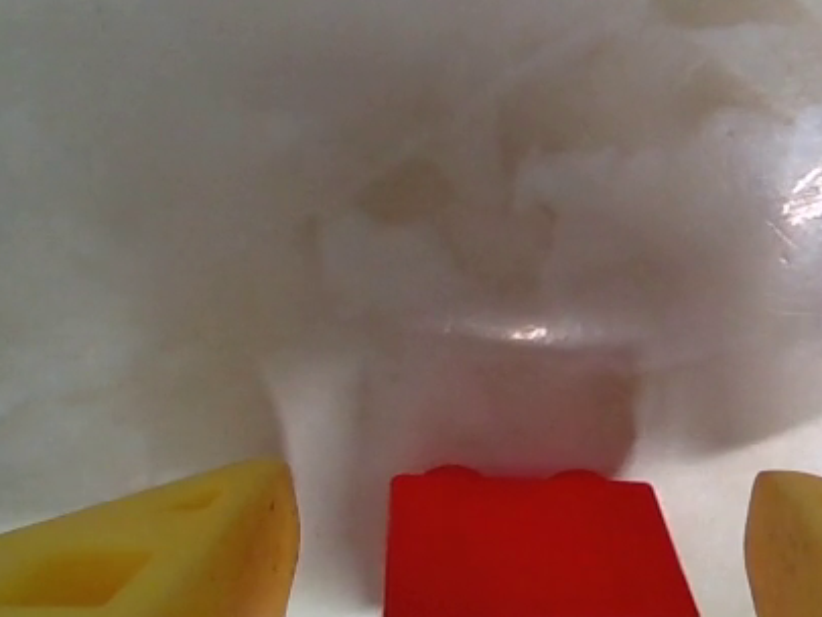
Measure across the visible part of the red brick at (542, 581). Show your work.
Physical span ≈ 3.2 cm
Edge pixels: (386, 581), (687, 581)
Span in pixels = 687 - 386 = 301 px
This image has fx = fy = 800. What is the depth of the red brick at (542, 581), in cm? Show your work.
Distance from the camera = focal length × physical span / span in pixels = 800 × 3.2 / 301 = 8.5 cm
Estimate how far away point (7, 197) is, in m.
0.079
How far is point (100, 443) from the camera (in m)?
0.092
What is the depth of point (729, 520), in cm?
10.8
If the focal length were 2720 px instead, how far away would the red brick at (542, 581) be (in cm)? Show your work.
Distance from the camera = focal length × physical span / span in pixels = 2720 × 3.2 / 301 = 28.9 cm
